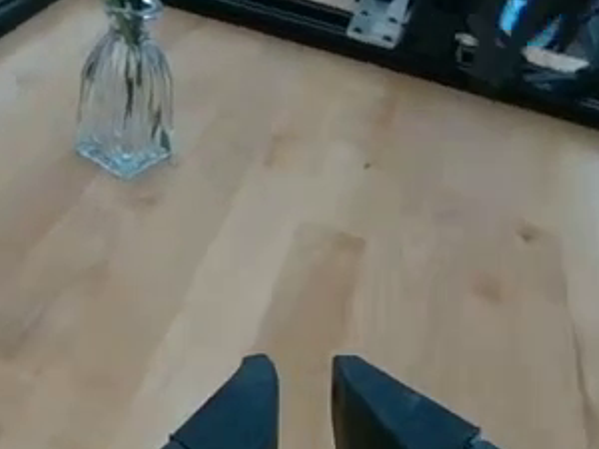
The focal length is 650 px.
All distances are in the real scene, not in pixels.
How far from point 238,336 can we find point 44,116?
10.07 inches

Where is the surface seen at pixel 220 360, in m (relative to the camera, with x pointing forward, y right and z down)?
(0.345, -0.043, 0.074)

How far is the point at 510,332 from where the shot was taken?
1.377 ft

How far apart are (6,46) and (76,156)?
18.0cm

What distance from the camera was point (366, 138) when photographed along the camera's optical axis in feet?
1.904

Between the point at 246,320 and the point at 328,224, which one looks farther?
the point at 328,224

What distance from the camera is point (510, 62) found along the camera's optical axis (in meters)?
0.322

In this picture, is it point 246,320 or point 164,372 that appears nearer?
point 164,372

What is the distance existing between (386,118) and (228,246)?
25.8 cm

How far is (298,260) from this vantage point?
16.85 inches

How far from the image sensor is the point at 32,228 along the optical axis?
39.3cm

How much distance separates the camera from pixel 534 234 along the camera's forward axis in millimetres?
519

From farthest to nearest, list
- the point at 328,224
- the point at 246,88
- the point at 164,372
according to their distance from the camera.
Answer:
the point at 246,88
the point at 328,224
the point at 164,372

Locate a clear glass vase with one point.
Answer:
[124,98]

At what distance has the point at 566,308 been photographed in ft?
1.488

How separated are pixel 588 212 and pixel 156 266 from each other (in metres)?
0.370

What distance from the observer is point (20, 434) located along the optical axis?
0.922ft

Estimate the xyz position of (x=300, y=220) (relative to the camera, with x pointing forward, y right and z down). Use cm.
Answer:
(46.3, 0.0, -0.2)
